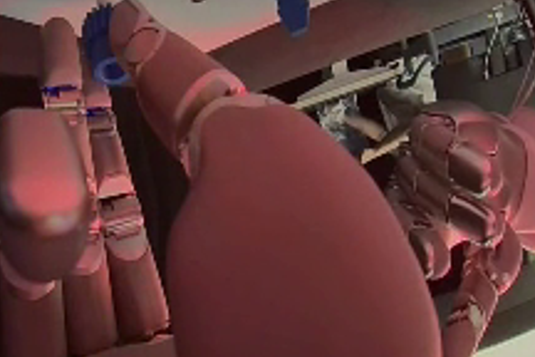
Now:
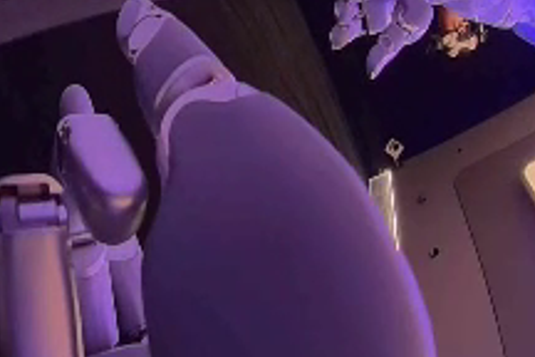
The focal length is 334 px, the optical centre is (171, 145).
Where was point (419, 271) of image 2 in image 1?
out of view
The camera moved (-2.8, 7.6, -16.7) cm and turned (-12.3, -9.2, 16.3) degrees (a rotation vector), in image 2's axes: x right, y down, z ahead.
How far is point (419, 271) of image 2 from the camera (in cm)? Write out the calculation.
Same point in image 1: out of view, so can't triangulate
Depth by eye ≈ 169.4 cm
